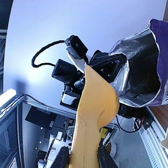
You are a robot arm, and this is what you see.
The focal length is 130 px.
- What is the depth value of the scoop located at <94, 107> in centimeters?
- Roughly 12.4 cm.
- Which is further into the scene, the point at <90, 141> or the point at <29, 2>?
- The point at <29, 2>.
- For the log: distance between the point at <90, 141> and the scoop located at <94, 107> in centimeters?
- Roughly 3.8 cm.
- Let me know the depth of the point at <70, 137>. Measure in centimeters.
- Roughly 405.7 cm.
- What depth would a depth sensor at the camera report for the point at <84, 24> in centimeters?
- Roughly 66.9 cm.
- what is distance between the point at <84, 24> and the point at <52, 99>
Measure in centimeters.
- Roughly 51.7 cm.
